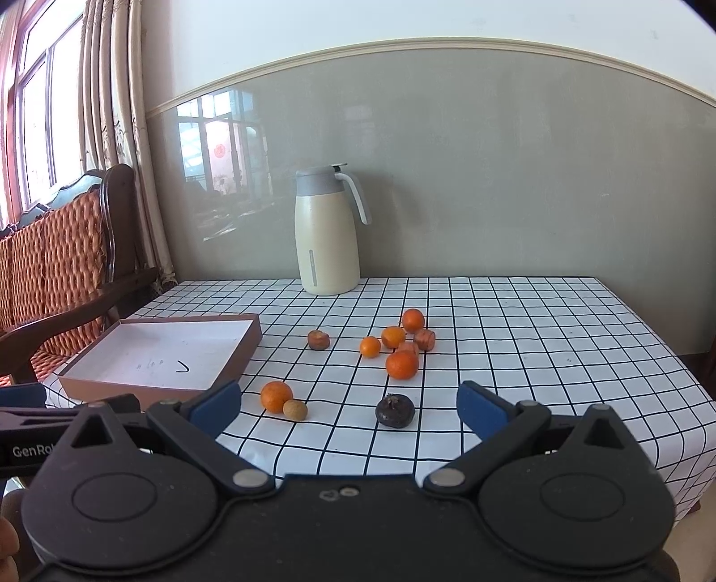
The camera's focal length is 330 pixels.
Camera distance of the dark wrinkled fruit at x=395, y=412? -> ~34.5 centimetres
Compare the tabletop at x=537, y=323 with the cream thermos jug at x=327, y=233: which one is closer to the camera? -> The tabletop
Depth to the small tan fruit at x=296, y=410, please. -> ~36.8 centimetres
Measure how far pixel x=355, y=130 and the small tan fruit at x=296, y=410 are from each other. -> ~62.3 centimetres
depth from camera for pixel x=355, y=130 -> ~70.1 centimetres
